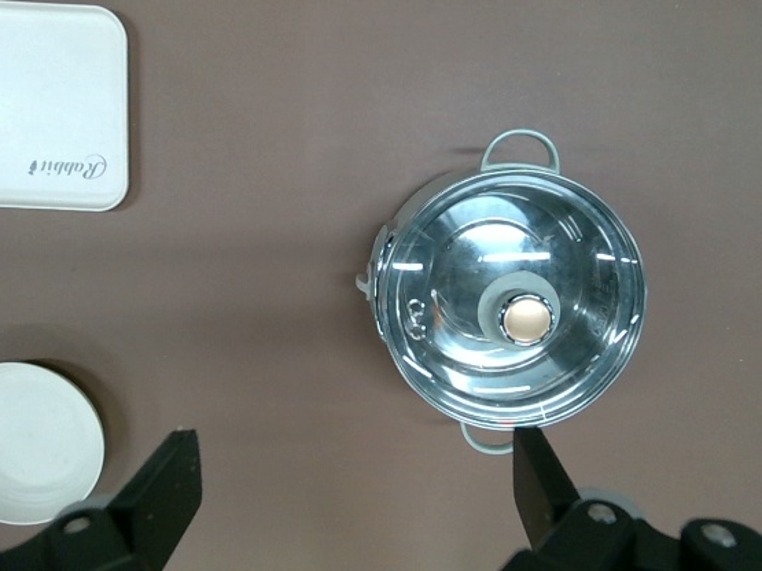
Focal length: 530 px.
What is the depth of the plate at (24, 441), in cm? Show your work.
Real span ≈ 20.0 cm
Opposite edges: (27, 364), (27, 525)
Span in pixels = 525 − 364 = 161 px
Distance = focal length × real span / span in pixels = 530 × 20.0 / 161 = 65.8 cm
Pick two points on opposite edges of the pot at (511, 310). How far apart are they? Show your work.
Real span ≈ 24.0 cm
Opposite edges: (408, 382), (607, 205)
Span in pixels = √((607 − 408)² + (382 − 205)²) = 266 px
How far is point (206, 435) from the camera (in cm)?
63.8
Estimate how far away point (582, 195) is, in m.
0.479
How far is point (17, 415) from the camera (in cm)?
63.1
